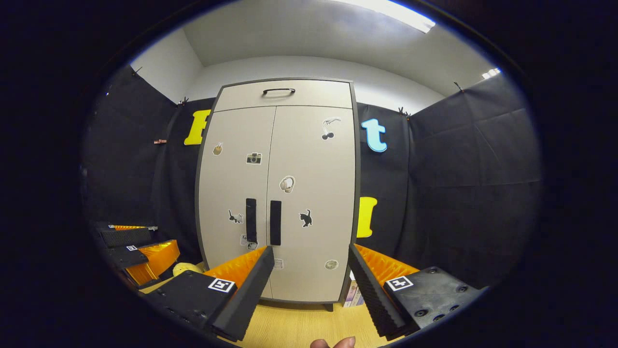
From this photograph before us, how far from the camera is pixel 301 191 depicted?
16.89 inches

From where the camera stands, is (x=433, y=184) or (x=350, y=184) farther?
(x=433, y=184)

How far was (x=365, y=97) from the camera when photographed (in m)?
1.085

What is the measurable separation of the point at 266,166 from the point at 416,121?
44.66 inches

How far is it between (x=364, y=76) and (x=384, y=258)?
5.470 ft

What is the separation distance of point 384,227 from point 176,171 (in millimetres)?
1396

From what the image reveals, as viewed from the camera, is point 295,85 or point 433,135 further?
point 433,135

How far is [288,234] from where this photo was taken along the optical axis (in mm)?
417

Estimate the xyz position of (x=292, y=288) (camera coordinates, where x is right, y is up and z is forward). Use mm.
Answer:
(-59, -428, 399)

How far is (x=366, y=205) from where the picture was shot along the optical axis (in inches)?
33.27

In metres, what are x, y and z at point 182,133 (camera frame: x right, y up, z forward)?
(-0.881, 0.345, 0.751)

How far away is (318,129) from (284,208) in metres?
0.283

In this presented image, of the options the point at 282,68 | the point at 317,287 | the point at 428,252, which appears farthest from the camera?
the point at 282,68

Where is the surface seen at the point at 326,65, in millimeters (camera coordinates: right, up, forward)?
(162, 1244, 1118)

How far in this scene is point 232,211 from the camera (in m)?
0.420

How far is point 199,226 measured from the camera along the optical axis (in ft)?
1.351

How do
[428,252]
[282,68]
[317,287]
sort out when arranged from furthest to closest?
[282,68] → [428,252] → [317,287]

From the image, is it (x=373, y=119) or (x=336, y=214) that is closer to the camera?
(x=336, y=214)

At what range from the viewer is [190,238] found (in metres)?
0.680

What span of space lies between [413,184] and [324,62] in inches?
58.11

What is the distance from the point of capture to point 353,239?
1.362 ft

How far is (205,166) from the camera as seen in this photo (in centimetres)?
43.0

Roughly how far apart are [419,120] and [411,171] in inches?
17.70
